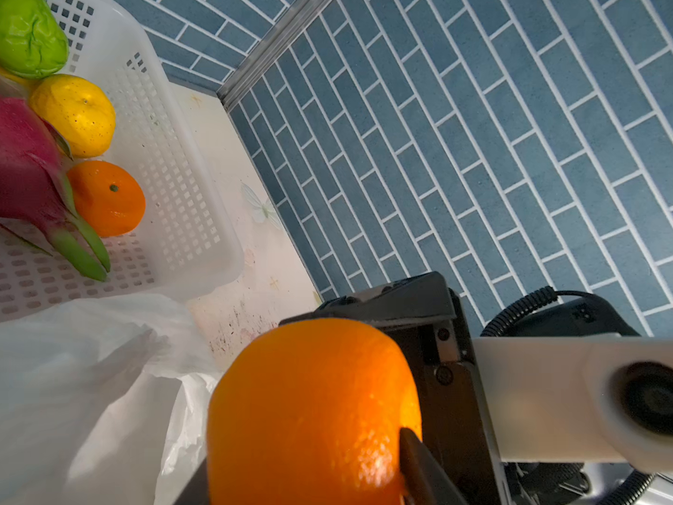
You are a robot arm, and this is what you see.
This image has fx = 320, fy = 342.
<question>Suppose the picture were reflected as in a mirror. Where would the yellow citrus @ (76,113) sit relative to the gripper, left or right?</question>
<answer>right</answer>
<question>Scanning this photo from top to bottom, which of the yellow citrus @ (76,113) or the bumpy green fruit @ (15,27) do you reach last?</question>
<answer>the yellow citrus</answer>
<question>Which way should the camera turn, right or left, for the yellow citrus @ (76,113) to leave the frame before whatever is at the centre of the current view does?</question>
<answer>right</answer>
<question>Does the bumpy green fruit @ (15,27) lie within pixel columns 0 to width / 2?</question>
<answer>yes</answer>
